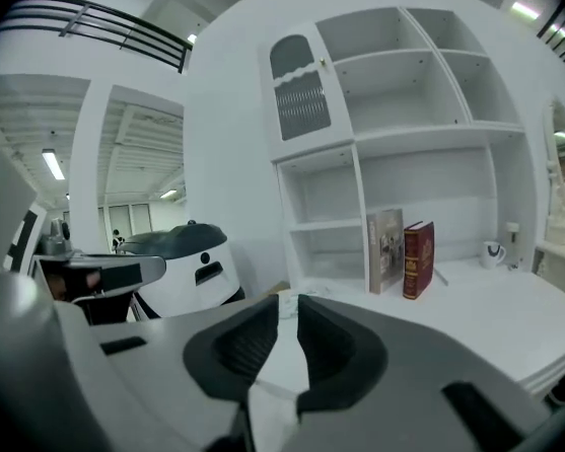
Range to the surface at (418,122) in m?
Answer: Looks like 0.455 meters.
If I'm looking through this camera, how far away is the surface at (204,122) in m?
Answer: Somewhere near 1.116 meters.
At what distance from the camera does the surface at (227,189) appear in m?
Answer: Estimated at 1.070 meters.
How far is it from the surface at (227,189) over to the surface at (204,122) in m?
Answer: I'd say 0.713 meters.
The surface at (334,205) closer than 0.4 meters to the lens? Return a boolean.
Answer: false
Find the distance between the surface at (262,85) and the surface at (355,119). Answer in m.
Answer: 0.455 meters or so.
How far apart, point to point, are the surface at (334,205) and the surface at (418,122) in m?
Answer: ~0.569 meters
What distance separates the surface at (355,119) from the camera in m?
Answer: 0.592 meters.
